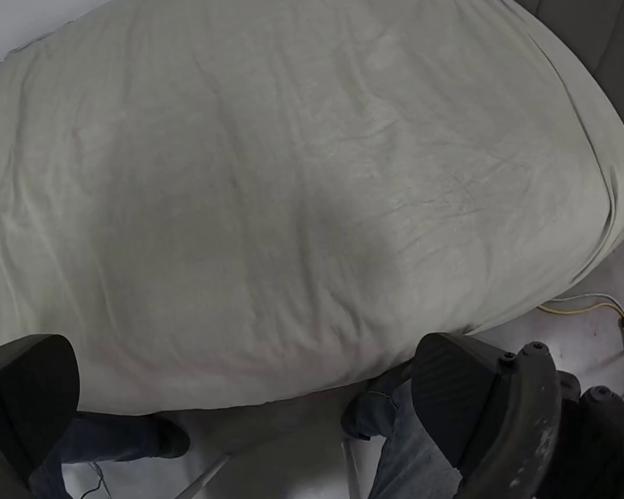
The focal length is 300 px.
the surface at x=294, y=77 distance to camera = 0.346 m
3D distance between the surface at x=451, y=210 and the surface at x=464, y=224 = 0.019 m
depth reading for the surface at x=17, y=151 = 0.318 m
the surface at x=147, y=210 to the surface at x=17, y=151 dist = 0.351 m
camera range to the surface at x=451, y=210 = 0.282 m
real distance the surface at x=179, y=19 to the surface at x=143, y=219 = 0.472 m
depth to the surface at x=147, y=210 = 0.285 m
the surface at x=464, y=224 camera depth = 0.276 m
